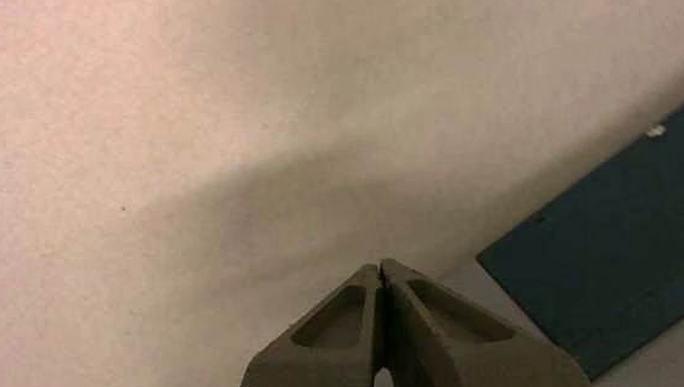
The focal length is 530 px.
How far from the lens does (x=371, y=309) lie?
108mm

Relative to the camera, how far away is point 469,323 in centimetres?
9.9

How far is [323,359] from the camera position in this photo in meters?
0.085

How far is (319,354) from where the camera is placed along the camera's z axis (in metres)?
0.087

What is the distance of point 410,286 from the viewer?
0.118 meters

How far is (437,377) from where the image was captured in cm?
8.7

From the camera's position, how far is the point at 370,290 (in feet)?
0.384

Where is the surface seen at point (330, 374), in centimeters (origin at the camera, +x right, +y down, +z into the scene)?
(-0.2, 2.8, 8.0)

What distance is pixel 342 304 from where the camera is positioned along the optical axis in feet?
0.359

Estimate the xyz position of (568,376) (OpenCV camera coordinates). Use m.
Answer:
(0.034, 0.027, 0.078)

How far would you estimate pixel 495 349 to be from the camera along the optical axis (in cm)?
8.6
